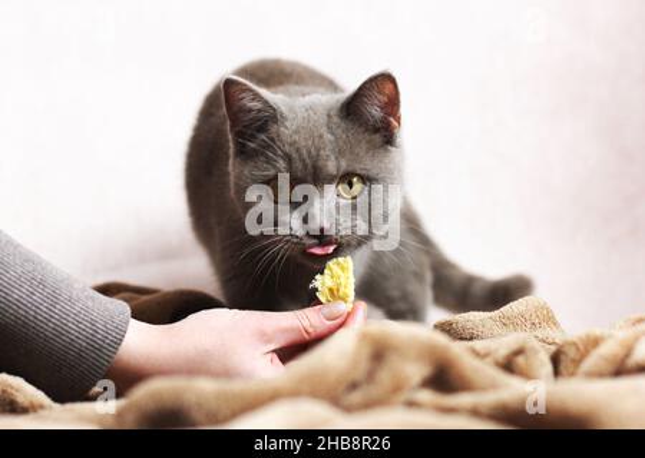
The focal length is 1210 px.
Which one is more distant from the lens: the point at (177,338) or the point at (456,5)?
The point at (456,5).
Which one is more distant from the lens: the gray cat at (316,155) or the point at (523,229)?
The point at (523,229).
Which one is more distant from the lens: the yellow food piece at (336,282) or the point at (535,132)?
The point at (535,132).
